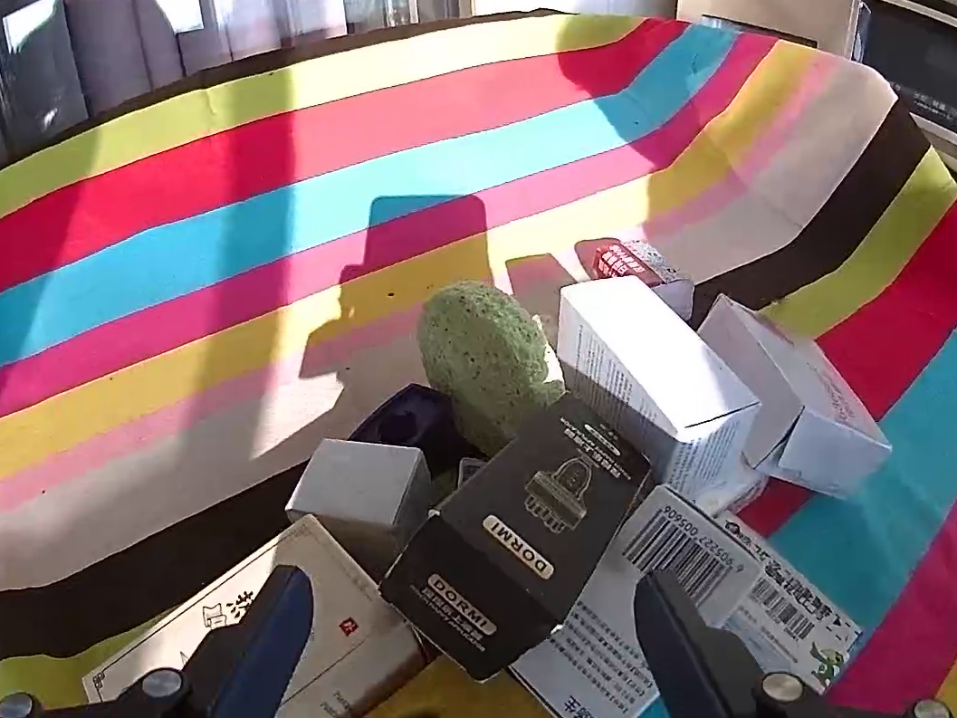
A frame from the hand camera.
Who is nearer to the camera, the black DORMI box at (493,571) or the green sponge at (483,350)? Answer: Looks like the black DORMI box.
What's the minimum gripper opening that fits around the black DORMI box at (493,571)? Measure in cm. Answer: Just about 3.8 cm.
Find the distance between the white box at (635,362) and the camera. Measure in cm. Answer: 17.8 cm or so.
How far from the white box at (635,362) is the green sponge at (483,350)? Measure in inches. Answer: Approximately 2.2 in.
